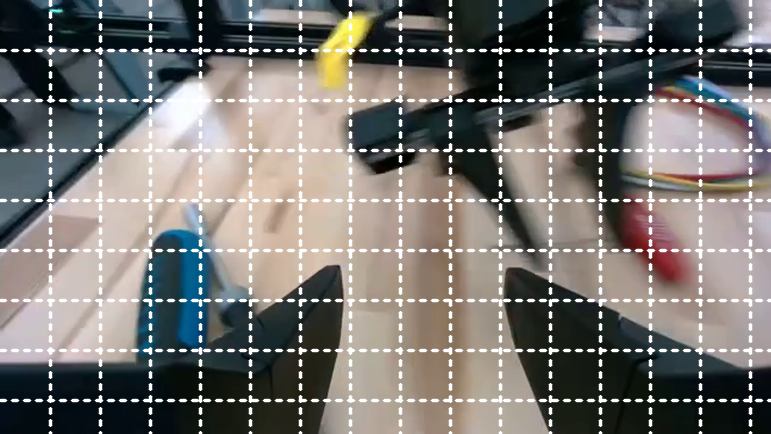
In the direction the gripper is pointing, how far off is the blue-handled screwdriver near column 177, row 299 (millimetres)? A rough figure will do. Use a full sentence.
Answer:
In the pointing direction, the distance still to close between the jaws and the blue-handled screwdriver near column 177, row 299 is 79 millimetres.
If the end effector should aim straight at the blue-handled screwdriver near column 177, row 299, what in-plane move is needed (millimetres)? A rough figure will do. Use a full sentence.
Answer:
Aligning the claw with the blue-handled screwdriver near column 177, row 299 in the gripper's own frame takes 122 millimetres to the left and 55 millimetres down.
